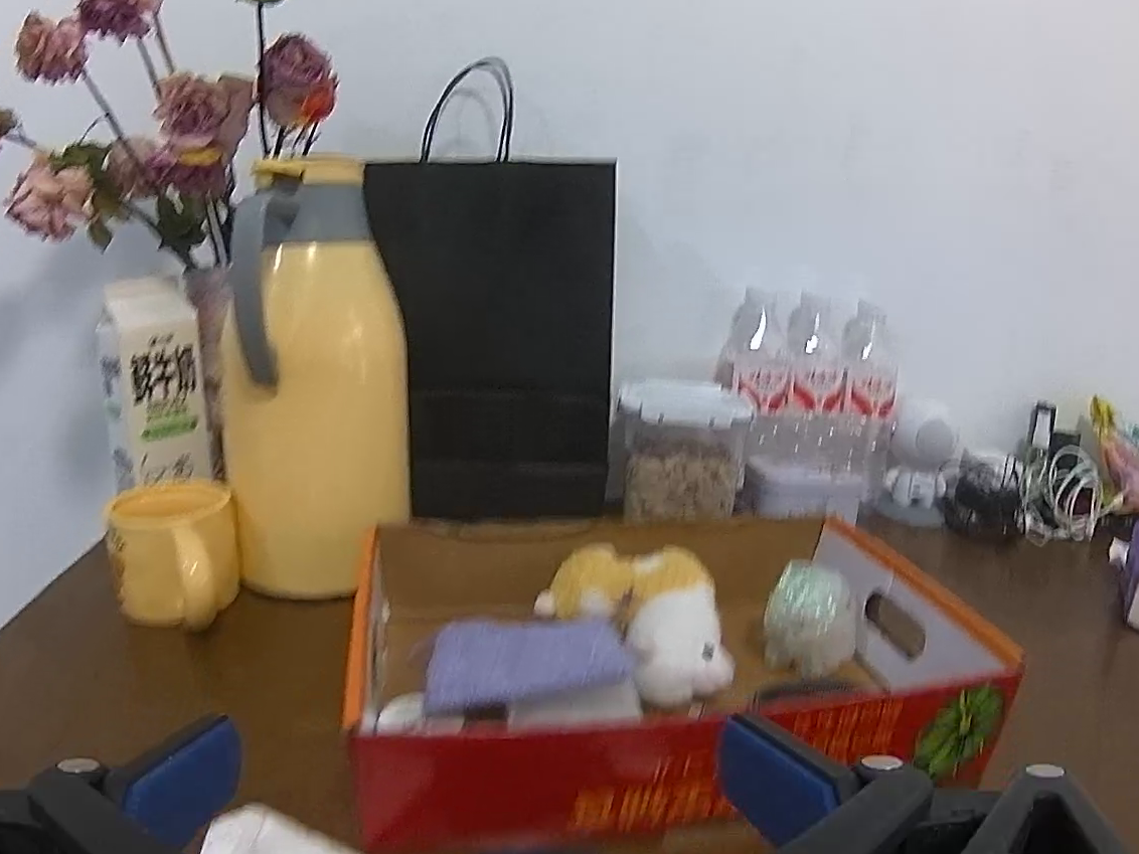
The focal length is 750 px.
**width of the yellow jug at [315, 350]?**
~5.2 inches

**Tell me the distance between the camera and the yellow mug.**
~18.2 inches

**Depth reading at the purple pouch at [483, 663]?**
~14.3 inches

